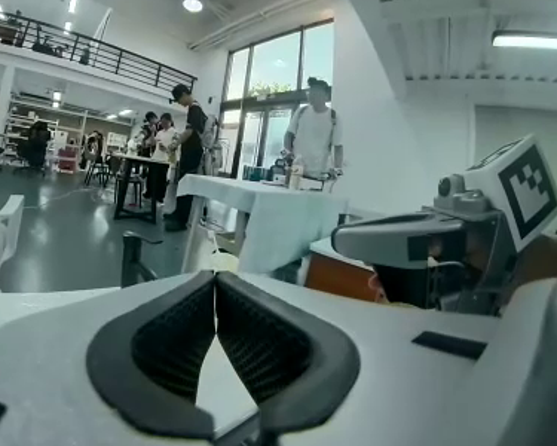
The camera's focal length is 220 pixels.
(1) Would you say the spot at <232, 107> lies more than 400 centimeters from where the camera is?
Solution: Yes.
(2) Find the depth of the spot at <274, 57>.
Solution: 472.5 centimeters.
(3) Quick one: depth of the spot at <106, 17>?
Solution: 287.0 centimeters.
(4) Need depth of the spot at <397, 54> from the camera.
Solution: 220.2 centimeters.
